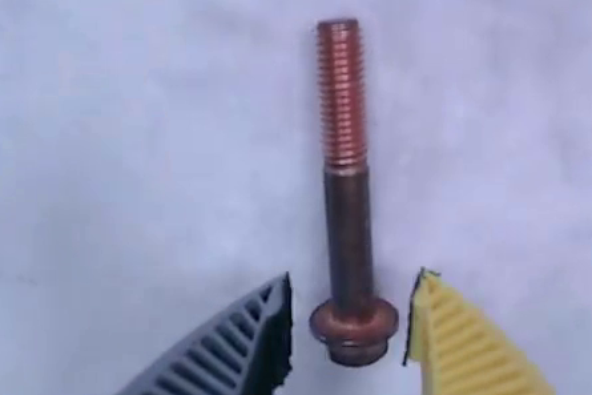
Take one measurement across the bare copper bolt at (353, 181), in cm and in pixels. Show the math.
True span ~ 7.8 cm
Endpoints: (353, 19), (353, 366)
Span in pixels = 366 - 19 = 347 px
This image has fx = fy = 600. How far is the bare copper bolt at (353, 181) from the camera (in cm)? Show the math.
Distance = focal length * true span / span in pixels = 600 * 7.8 / 347 = 13.5 cm
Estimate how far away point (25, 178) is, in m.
0.139
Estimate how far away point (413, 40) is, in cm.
12.3
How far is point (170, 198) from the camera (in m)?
0.140
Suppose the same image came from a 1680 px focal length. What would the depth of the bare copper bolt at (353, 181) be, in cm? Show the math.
Distance = focal length * true span / span in pixels = 1680 * 7.8 / 347 = 37.8 cm
